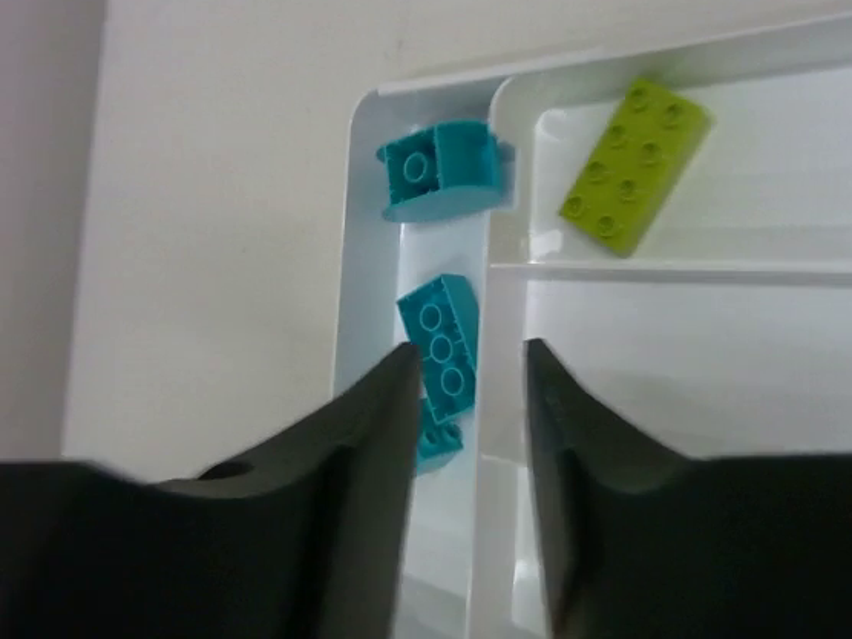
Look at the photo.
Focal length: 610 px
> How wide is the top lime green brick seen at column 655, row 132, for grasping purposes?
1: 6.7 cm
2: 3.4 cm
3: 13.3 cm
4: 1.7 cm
2
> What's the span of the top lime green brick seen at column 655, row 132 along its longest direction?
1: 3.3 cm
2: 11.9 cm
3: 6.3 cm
3
